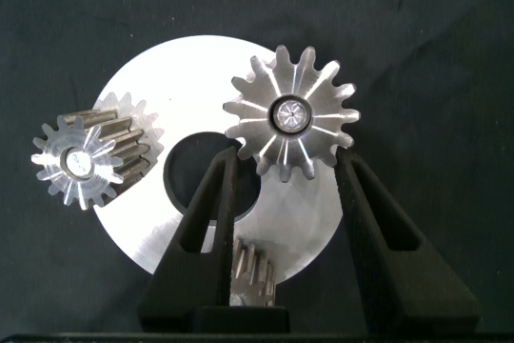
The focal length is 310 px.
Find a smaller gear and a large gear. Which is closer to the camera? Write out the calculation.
Smaller gear: at (253, 284), depth ≈ 14.8 cm
Large gear: at (293, 115), depth ≈ 10.5 cm
Comparison: 10.5 < 14.8
Closer: large gear
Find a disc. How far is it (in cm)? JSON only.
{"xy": [177, 76], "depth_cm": 14.6}
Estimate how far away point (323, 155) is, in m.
0.11
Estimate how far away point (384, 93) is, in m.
0.14
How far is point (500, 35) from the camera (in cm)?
13.4
